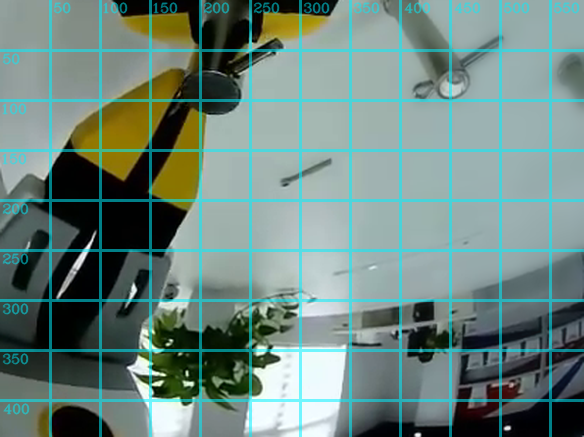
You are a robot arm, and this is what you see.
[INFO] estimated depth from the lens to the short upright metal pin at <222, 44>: 8.6 cm.
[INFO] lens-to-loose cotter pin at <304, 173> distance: 24.2 cm.
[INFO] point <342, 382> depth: 374.9 cm.
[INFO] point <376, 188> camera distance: 26.7 cm.
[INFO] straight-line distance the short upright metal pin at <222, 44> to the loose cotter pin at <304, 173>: 16.1 cm.
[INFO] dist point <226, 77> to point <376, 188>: 20.9 cm.
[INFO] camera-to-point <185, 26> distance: 7.8 cm.
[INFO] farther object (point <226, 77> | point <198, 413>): Point <198, 413>.
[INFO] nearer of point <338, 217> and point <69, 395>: Point <69, 395>.
